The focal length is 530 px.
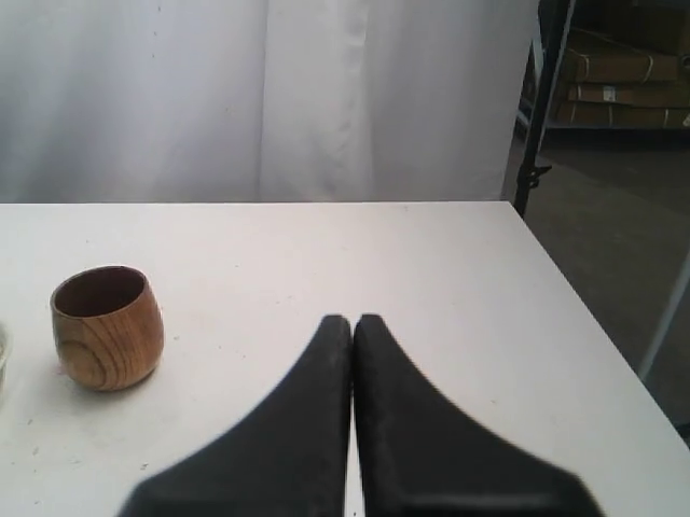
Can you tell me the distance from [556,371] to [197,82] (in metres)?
0.65

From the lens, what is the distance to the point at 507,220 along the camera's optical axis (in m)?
0.74

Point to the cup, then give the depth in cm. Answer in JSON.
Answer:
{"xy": [107, 329], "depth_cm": 38.4}

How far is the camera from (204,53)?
81.4cm

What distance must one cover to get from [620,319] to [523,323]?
166.6 cm

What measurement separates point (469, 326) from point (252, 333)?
0.693 feet

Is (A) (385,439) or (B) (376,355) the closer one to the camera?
(A) (385,439)

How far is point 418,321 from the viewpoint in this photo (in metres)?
0.53

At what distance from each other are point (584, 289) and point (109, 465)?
208.7 cm

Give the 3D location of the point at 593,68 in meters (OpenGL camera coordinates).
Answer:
(1.605, 1.084, -3.451)

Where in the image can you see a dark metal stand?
(538, 107)

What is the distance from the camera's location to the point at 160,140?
33.83 inches

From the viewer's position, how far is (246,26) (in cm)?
80.3

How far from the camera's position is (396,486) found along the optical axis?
5.4 centimetres

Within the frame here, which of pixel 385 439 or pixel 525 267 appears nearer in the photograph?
pixel 385 439

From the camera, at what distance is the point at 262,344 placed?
485 mm

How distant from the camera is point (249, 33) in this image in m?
0.81

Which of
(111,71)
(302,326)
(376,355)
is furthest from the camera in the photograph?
(111,71)

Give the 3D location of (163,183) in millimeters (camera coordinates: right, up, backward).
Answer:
(-301, 88, -890)
